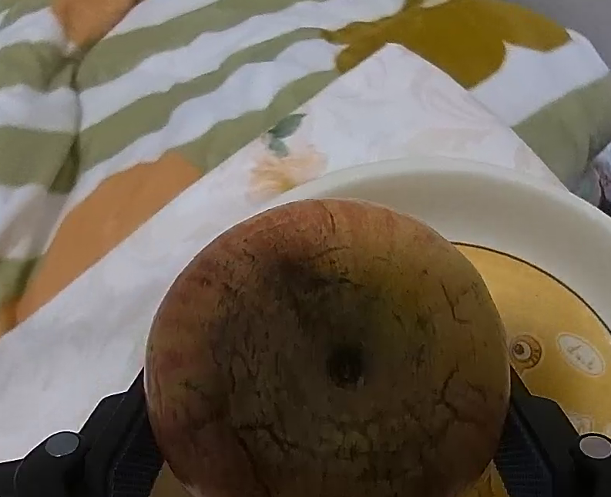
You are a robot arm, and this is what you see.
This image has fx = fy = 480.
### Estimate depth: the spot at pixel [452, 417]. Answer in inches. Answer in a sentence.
From the look of it, the spot at pixel [452, 417] is 2.7 inches from the camera.

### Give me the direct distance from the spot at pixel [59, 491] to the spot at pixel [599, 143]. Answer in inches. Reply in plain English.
Straight-line distance, the spot at pixel [59, 491] to the spot at pixel [599, 143]: 18.4 inches.

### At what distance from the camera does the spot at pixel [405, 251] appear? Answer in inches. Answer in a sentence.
In this image, the depth of the spot at pixel [405, 251] is roughly 3.0 inches.

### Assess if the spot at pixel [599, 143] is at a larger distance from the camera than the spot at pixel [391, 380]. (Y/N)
Y

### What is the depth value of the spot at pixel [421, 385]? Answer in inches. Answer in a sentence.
Relative to the camera, the spot at pixel [421, 385] sits at a depth of 2.7 inches.

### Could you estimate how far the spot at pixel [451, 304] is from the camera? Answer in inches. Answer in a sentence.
In this image, the depth of the spot at pixel [451, 304] is roughly 2.9 inches.

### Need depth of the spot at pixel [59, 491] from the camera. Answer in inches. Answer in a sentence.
The scene depth at the spot at pixel [59, 491] is 2.4 inches.

